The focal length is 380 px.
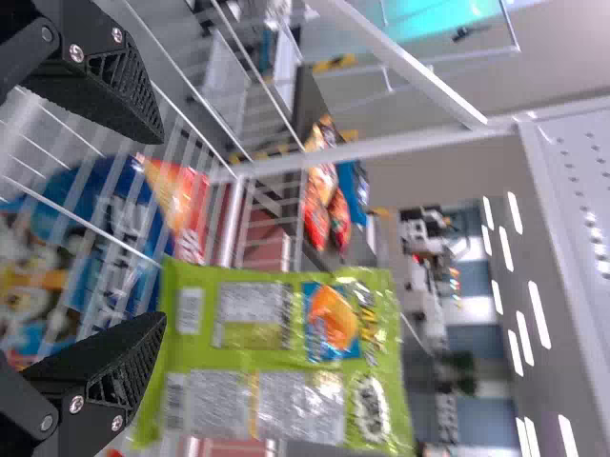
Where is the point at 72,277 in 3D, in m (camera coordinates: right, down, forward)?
(-0.226, 0.049, 0.356)

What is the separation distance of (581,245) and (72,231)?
1.549 feet

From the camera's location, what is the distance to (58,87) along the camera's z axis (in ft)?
0.367

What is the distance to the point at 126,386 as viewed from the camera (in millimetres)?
134

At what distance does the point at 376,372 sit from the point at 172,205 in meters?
0.270

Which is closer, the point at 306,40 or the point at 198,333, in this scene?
the point at 198,333

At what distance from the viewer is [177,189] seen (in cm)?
41.9

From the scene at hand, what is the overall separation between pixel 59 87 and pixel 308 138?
127.6 cm

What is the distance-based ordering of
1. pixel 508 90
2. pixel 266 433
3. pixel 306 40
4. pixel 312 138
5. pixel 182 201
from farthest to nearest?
pixel 306 40 > pixel 508 90 > pixel 312 138 > pixel 182 201 > pixel 266 433

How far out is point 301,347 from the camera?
315 millimetres

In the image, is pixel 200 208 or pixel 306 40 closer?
pixel 200 208

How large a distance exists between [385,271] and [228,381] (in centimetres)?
18.3

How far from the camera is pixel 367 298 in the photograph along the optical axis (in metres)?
0.356

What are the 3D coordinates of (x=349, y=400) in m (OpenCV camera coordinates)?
(0.033, 0.144, 0.309)

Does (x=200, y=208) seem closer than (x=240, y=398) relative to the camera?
No

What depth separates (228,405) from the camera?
29.4 cm

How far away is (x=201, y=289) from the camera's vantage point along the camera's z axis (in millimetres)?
327

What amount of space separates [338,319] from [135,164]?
0.877 ft

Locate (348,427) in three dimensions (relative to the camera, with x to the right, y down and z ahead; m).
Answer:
(0.032, 0.164, 0.302)

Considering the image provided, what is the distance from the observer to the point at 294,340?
0.316 metres

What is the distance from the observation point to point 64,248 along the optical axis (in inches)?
14.50

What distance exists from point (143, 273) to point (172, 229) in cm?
5.7

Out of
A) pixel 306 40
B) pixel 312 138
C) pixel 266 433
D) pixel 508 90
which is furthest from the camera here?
pixel 306 40
